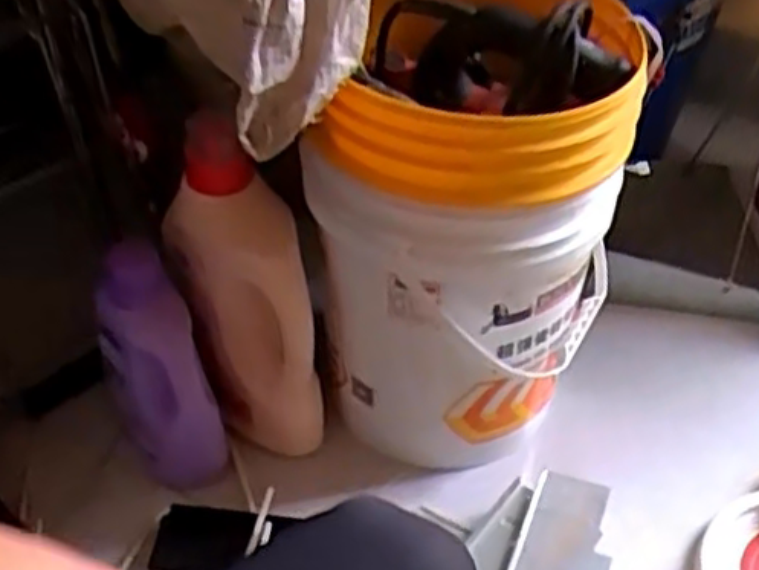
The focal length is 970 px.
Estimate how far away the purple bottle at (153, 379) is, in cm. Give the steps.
Opposite edges: (117, 244), (193, 487)
Actual size ≈ 25.6 cm
Size in pixels = sqrt((193 - 117)^2 + (487 - 244)^2) = 255 px
Distance = focal length * actual size / size in pixels = 970 * 25.6 / 255 = 97.4 cm
